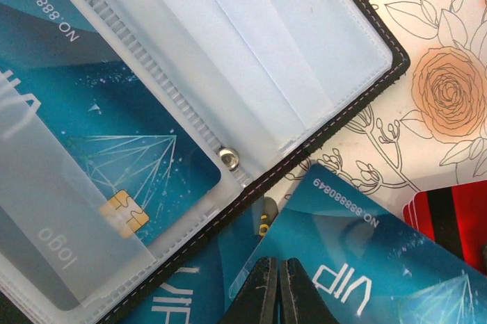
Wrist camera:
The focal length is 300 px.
> Which is closer to the fingertips of the gripper in this image, the small metal snap stud or the red card at pixel (478, 216)?
A. the small metal snap stud B. the red card
A. the small metal snap stud
> Select the object farther from the gripper's fingertips: the blue VIP card at pixel (375, 272) or the card holder at pixel (291, 69).
A. the blue VIP card B. the card holder
B. the card holder
